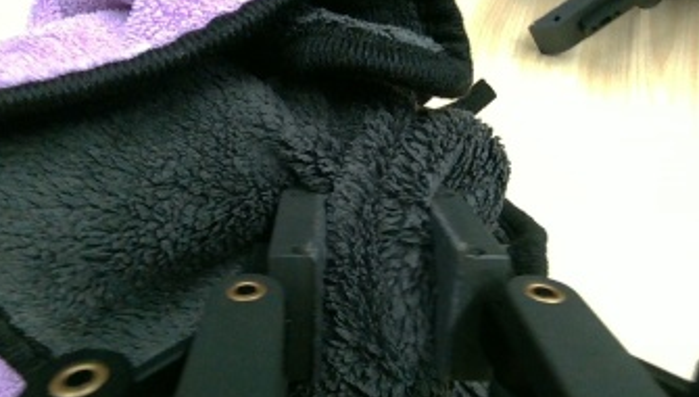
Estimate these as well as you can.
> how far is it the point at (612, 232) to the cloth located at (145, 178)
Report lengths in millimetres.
roughly 168 millimetres
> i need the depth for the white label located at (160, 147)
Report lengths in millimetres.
I don't see a white label.
